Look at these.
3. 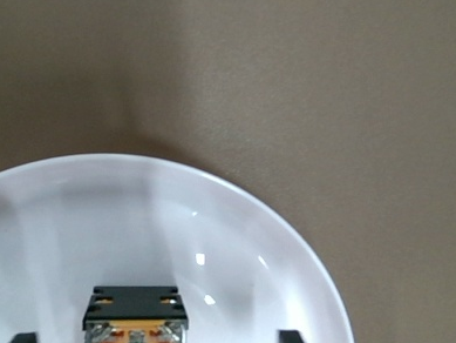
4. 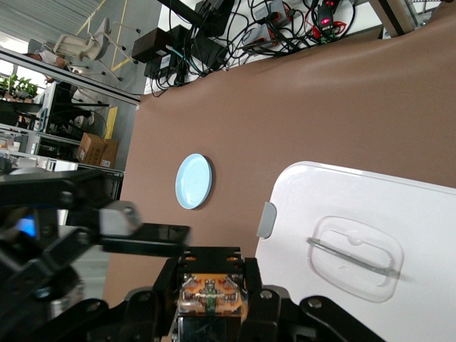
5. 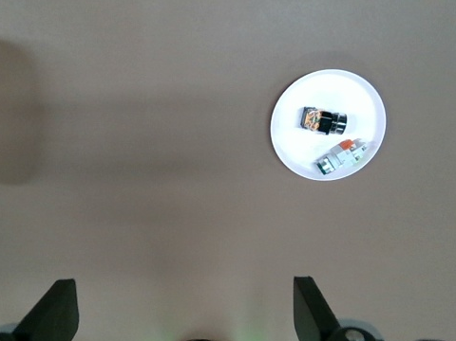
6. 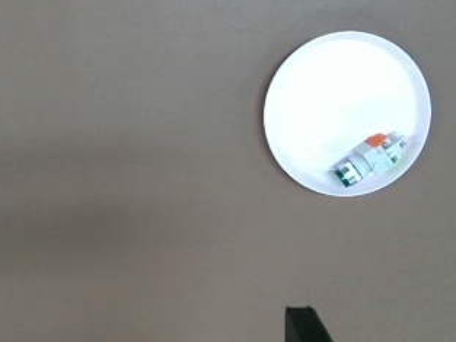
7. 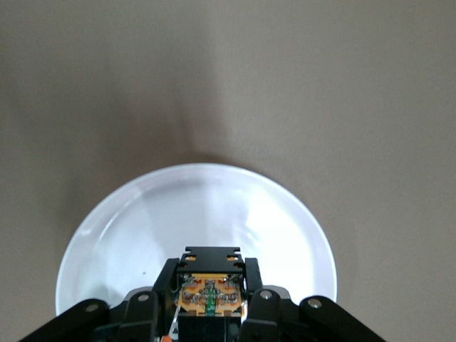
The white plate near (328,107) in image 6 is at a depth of 0.651 m.
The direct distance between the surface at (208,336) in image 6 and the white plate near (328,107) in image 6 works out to 0.308 m.
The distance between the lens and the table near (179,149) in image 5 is 0.633 m.
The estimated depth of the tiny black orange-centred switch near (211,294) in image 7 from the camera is 0.130 m.
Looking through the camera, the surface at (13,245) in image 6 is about 0.656 m away.
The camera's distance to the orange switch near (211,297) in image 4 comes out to 0.123 m.
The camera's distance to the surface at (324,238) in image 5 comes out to 0.683 m.
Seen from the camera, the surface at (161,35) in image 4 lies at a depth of 1.119 m.
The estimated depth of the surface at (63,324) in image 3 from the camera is 0.162 m.
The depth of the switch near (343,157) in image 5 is 0.601 m.
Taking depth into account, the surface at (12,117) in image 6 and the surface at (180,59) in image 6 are 0.204 m apart.
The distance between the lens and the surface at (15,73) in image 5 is 0.592 m.
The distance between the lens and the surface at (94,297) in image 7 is 0.186 m.
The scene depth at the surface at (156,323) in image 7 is 0.098 m.
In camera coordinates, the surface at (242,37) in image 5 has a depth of 0.574 m.
